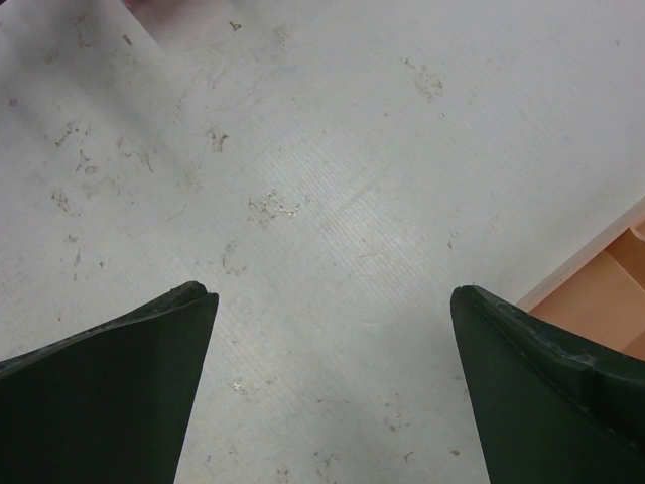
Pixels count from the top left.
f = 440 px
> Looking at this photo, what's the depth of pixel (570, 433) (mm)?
About 74 mm from the camera.
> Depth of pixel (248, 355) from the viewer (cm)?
30.3 cm from the camera.
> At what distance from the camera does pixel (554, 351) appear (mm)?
85 mm from the camera.
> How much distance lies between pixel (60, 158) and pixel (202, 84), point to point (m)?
0.129 m or so.
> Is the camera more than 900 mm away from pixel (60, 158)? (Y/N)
N.
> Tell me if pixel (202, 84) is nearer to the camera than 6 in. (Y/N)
N.
